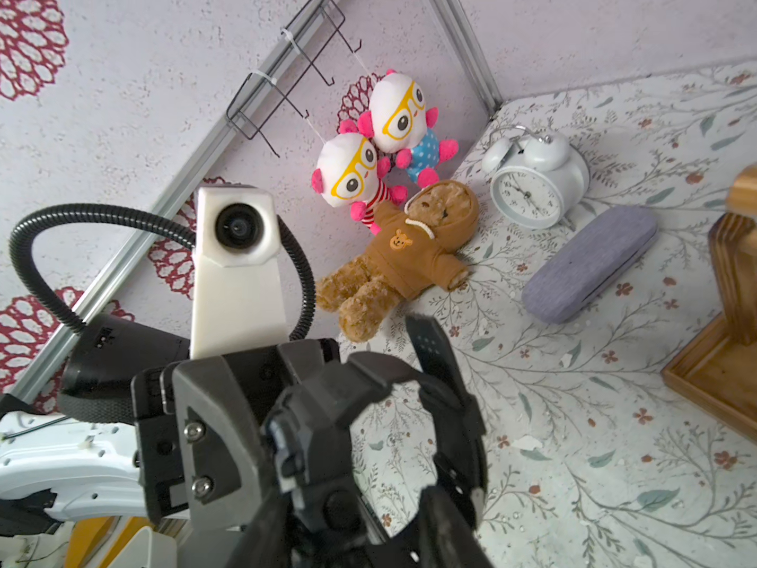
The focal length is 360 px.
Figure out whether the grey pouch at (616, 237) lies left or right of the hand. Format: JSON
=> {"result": "right"}
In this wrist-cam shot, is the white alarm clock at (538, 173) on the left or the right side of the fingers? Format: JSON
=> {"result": "right"}
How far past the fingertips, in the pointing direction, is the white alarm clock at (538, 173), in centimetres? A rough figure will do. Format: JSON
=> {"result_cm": 39}
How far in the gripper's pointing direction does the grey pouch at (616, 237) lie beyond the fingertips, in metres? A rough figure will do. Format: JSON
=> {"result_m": 0.32}
